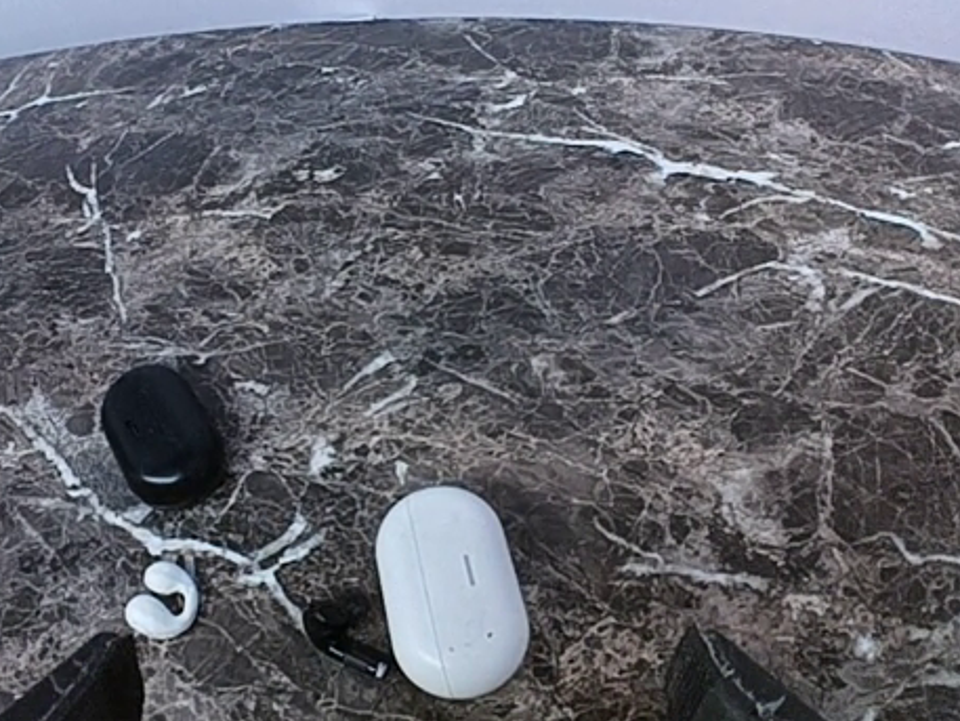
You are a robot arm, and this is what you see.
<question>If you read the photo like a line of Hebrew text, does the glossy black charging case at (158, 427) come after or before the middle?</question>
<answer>after</answer>
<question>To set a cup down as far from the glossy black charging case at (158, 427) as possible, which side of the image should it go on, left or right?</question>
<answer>right</answer>
